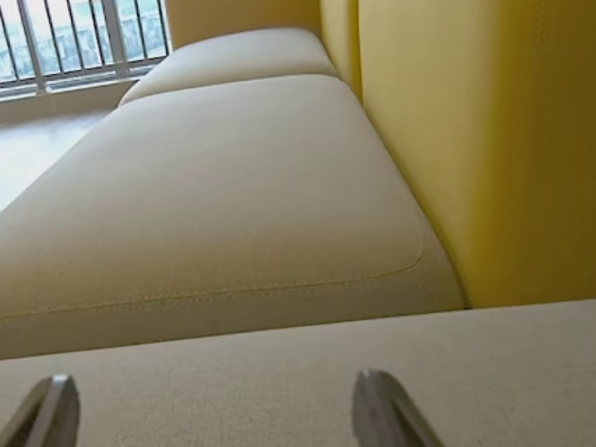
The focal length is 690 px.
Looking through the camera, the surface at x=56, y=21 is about 3937 millimeters away.
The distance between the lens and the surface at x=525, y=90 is 582 millimeters.
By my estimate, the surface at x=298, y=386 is 374 millimeters from the camera.
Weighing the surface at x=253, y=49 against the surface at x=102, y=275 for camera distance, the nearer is the surface at x=102, y=275.
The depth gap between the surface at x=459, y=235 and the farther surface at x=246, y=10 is 2152 millimeters.
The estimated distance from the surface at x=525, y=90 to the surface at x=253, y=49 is 1649 millimeters.
